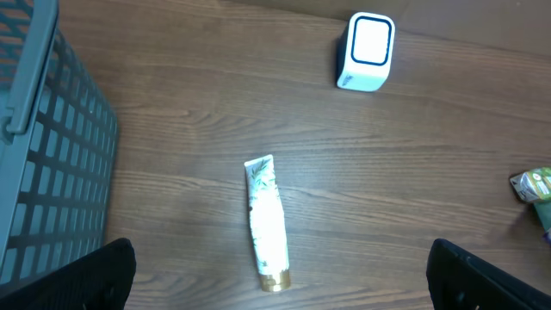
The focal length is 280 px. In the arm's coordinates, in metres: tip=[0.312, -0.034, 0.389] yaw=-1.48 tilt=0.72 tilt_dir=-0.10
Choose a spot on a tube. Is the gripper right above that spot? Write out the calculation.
Tube: pixel (267, 219)
Where the gripper would land: (237, 232)
Error right in the picture ≈ 0.044 m
Error up in the picture ≈ 0.022 m
Picture right, in the arm's axes = (cos(yaw), sin(yaw)) = (cos(-1.48), sin(-1.48)) = (0.091, -0.996)
Picture up, in the arm's axes = (-sin(yaw), cos(yaw)) = (0.996, 0.091)
Move = error right · picture right + error up · picture up = 0.044 · (0.091, -0.996) + 0.022 · (0.996, 0.091) = (0.026, -0.042) m
Goal = tip + move = (0.312, -0.034) + (0.026, -0.042) = (0.338, -0.076) m
Distance to move = √(0.026² + (-0.042)²) = 0.049 m
Lined up (within 0.02 m)? 0.049 ≥ 0.02, so no
